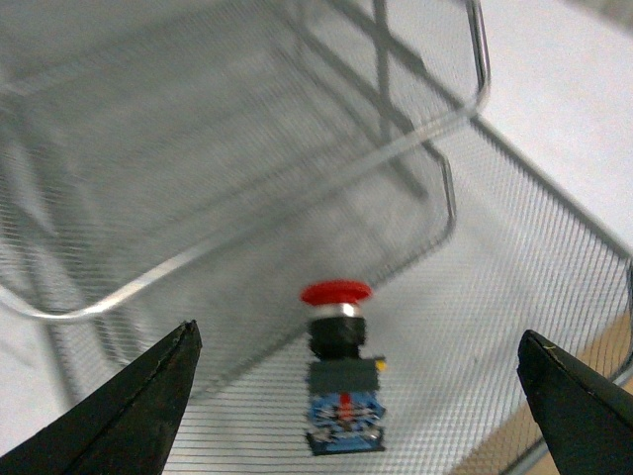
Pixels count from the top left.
The scene depth at the button at (341, 380) is 18 centimeters.
To line up on the button at (341, 380), the camera view shows the gripper should go down.
